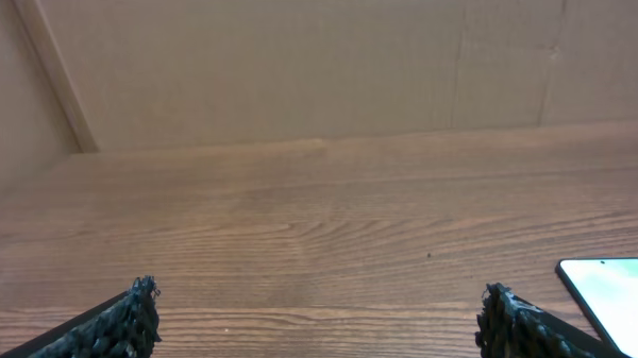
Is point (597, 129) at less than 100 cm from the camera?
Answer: Yes.
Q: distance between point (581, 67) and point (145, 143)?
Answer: 0.769 m.
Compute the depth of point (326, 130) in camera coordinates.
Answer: 0.622 m.
